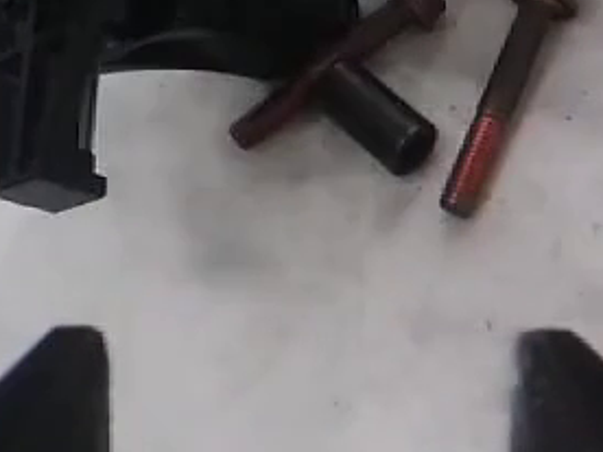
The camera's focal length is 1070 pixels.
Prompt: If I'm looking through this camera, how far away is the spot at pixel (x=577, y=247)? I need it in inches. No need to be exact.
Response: Around 11 in.

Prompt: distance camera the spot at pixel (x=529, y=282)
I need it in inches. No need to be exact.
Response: It's about 11 in away.

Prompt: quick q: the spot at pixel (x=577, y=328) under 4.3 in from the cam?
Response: no

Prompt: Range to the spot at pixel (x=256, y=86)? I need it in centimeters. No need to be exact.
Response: Estimated at 32 cm.

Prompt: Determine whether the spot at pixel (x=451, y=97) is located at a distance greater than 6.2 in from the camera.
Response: yes

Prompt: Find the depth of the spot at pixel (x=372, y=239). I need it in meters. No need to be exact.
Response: Roughly 0.29 m from the viewpoint.

